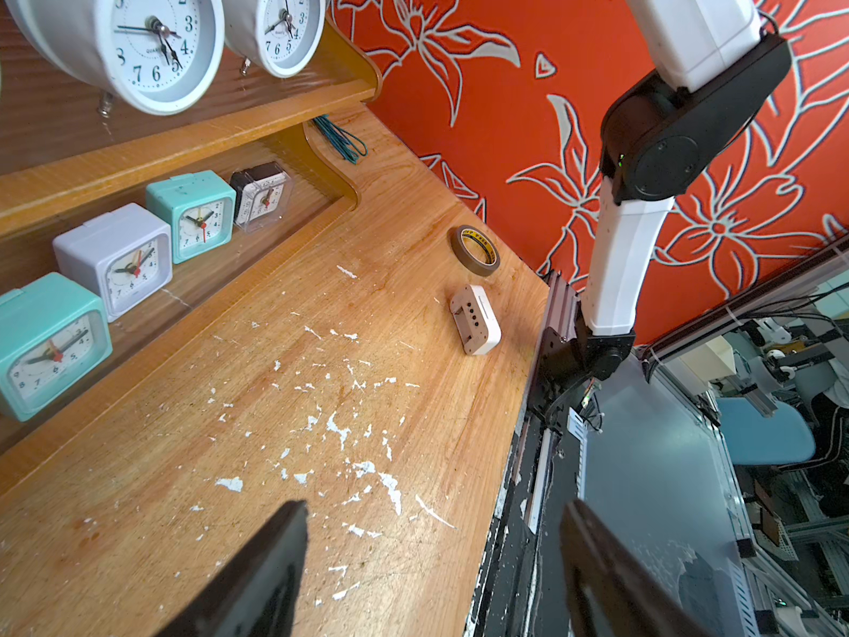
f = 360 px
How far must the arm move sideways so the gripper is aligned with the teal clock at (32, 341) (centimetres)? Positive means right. -21.2
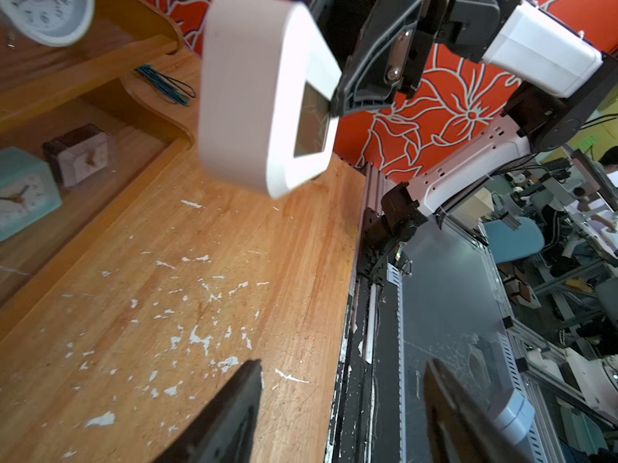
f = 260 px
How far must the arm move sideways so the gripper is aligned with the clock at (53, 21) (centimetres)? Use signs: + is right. -24.6
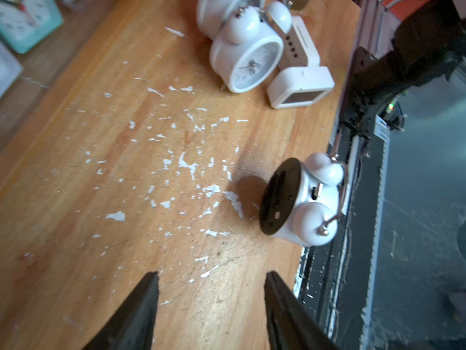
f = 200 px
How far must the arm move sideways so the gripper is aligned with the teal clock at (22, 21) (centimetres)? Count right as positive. -17.9
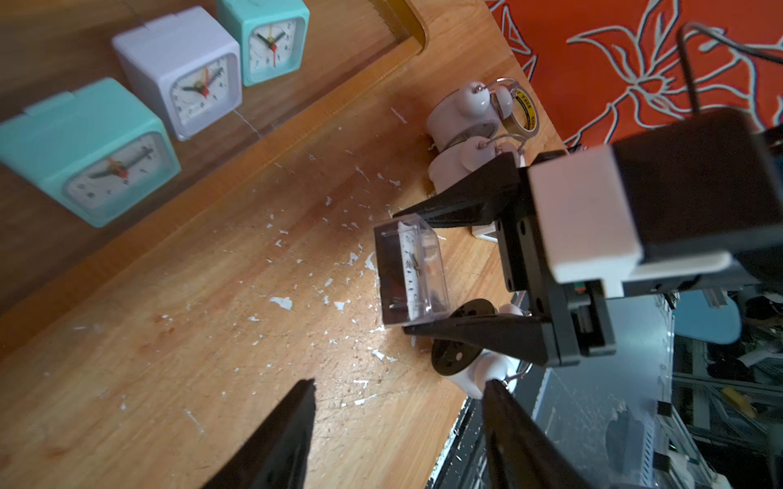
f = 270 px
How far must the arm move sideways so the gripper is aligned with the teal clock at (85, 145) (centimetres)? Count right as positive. -15.2
